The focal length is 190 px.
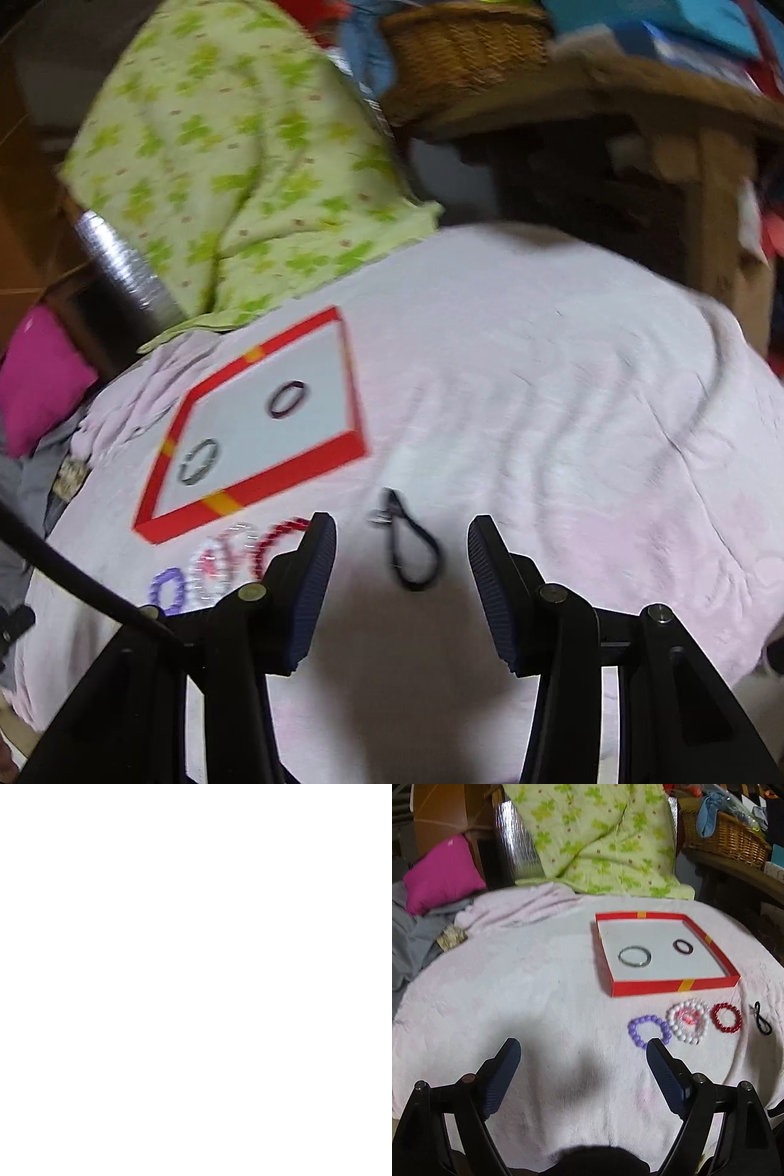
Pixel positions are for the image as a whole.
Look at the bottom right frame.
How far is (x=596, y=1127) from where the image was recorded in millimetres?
159

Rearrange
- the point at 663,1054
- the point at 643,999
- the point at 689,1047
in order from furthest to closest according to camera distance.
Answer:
the point at 643,999
the point at 689,1047
the point at 663,1054

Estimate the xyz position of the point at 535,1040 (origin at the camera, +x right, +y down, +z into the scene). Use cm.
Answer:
(-7.3, 8.4, 24.1)

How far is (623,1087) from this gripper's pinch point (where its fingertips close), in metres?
0.12

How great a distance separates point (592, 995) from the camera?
29.8cm

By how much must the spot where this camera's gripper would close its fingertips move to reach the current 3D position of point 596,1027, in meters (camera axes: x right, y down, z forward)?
(0.016, 0.024, 0.124)

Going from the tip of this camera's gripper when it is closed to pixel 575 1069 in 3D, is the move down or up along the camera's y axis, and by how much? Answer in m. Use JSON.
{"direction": "down", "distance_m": 0.068}

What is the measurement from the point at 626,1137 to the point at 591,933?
41.0cm

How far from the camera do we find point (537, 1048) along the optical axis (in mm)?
232

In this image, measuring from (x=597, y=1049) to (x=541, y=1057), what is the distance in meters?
0.07

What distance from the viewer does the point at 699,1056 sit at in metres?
0.20

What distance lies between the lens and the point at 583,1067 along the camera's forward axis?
21.2 cm

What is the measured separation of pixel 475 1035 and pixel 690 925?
55.7cm

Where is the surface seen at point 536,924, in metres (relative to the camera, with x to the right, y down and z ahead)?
(-0.155, -0.173, 0.537)

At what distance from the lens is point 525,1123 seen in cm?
16.2

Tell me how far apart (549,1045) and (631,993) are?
14.5cm

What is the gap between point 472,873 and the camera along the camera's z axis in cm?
58.7

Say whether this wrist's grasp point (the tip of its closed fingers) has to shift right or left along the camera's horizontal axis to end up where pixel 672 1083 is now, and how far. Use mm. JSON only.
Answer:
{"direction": "right", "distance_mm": 45}

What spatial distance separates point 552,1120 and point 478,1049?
0.499 ft

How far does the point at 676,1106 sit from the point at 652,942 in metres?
0.37

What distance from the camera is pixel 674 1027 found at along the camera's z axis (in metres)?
0.24

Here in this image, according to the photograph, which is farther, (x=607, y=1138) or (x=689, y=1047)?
(x=689, y=1047)

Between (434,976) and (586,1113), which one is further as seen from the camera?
(434,976)

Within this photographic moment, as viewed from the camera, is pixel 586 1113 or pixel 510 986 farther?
pixel 510 986

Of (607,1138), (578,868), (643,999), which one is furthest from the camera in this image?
(578,868)

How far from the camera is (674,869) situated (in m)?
0.85

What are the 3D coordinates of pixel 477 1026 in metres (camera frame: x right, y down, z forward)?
(-0.182, 0.075, 0.260)
